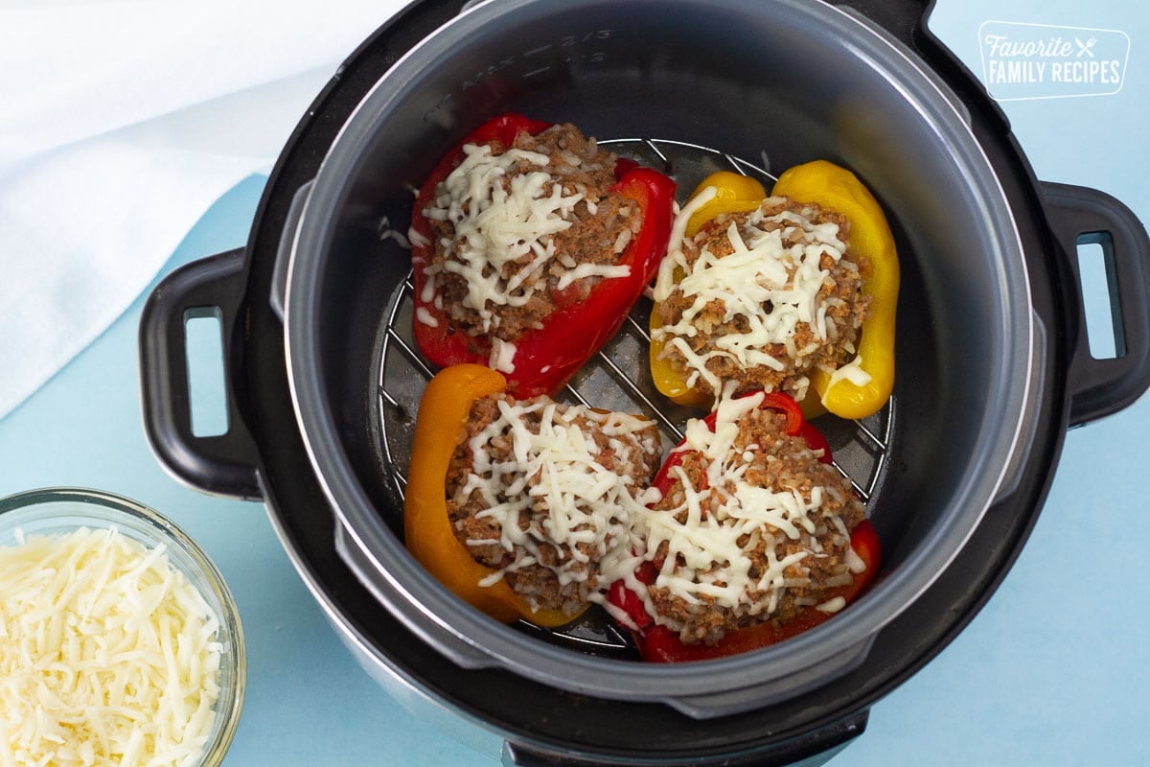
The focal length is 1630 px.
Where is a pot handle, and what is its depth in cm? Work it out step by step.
Pixel: (172, 378)
Endpoints: (185, 265), (203, 490)
Apparent size = √((203 - 185)² + (490 - 265)²) = 226 px
Physical size ≈ 7.1 cm
Distance from the camera = focal length · physical size / apparent size = 1630 · 7.1 / 226 = 51.2 cm
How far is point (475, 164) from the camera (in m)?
0.580
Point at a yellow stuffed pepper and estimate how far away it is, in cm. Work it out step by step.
Pixel: (874, 280)
Endpoints: (700, 185), (890, 392)
Apparent size = √((890 - 700)² + (392 - 185)²) = 281 px
Physical size ≈ 10.2 cm
Distance from the camera = focal length · physical size / apparent size = 1630 · 10.2 / 281 = 59.2 cm
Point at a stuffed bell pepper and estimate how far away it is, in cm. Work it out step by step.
Pixel: (531, 249)
Endpoints: (442, 364), (609, 153)
Apparent size = √((609 - 442)² + (364 - 153)²) = 269 px
Physical size ≈ 9.7 cm
Distance from the camera = focal length · physical size / apparent size = 1630 · 9.7 / 269 = 58.8 cm
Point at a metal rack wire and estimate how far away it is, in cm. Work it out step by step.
Pixel: (620, 356)
Endpoints: (380, 351), (891, 402)
Apparent size = √((891 - 380)² + (402 - 351)²) = 514 px
Physical size ≈ 19.3 cm
Distance from the camera = focal length · physical size / apparent size = 1630 · 19.3 / 514 = 61.2 cm
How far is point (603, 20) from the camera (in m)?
0.566
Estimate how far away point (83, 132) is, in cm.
64.6
